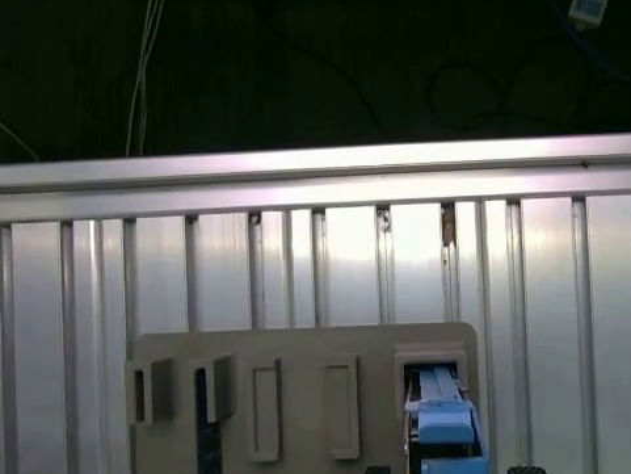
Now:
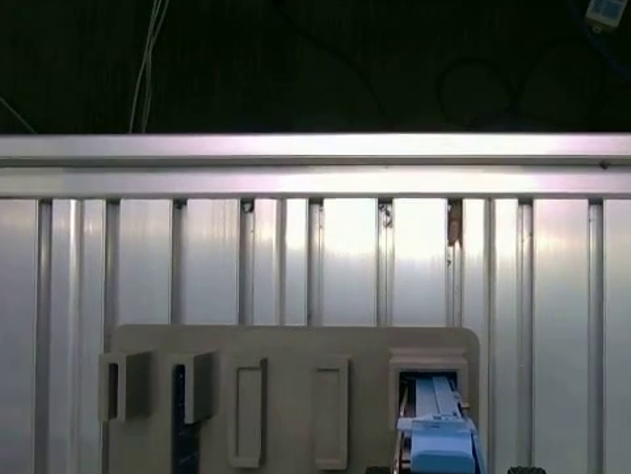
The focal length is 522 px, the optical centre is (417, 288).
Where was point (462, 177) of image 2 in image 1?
[453, 182]
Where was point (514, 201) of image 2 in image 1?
[503, 202]
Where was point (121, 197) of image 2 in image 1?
[137, 216]
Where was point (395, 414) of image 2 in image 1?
[402, 402]
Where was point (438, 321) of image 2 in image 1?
[438, 316]
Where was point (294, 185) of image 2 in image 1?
[297, 197]
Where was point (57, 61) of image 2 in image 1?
[52, 83]
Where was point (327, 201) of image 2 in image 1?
[329, 210]
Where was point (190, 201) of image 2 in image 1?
[201, 216]
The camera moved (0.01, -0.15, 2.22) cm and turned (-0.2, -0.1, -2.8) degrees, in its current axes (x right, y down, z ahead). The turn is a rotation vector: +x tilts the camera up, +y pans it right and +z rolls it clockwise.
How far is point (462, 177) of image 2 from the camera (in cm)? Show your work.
In image 1: (453, 182)
Lens distortion: small
With the camera's turn undone = (453, 182) rotated by (0.2, 0.1, 2.8) degrees = (459, 182)
Shift in y = 182 - 177 = 5 px, too small to triangulate
Depth ≈ 29.8 cm
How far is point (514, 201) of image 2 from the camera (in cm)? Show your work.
In image 1: (503, 202)
Lens distortion: small
With the camera's turn undone = (503, 202) rotated by (0.2, 0.1, 2.8) degrees = (508, 204)
Shift in x = 508 - 514 = -6 px, too small to triangulate
Depth ≈ 29.8 cm
